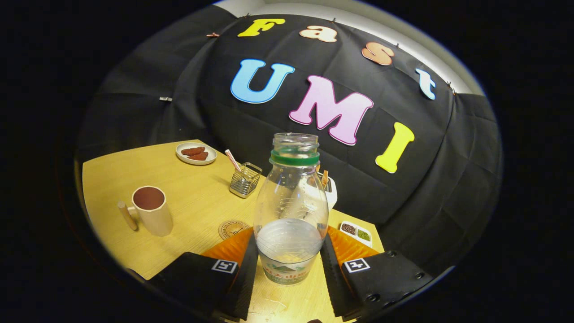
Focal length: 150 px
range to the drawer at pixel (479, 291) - Not visible.
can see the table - YES.
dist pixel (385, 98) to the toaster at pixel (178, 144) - Not in this picture.
